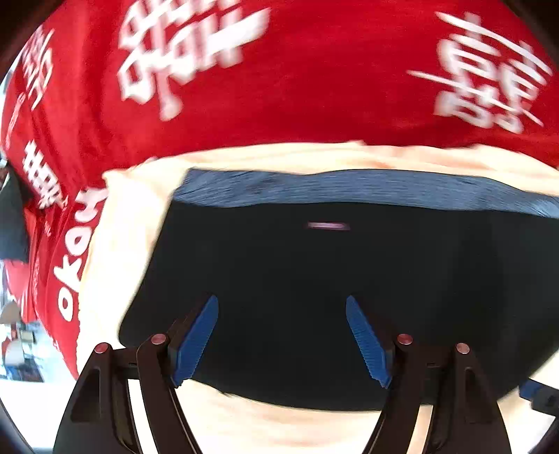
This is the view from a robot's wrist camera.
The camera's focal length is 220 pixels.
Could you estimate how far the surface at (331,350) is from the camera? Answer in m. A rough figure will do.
0.14 m
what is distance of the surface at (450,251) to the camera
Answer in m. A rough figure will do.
0.15 m
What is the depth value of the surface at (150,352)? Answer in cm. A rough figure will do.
6 cm
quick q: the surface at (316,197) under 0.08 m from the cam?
no
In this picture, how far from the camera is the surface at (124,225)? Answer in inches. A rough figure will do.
10 in
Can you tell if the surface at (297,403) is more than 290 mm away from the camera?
no
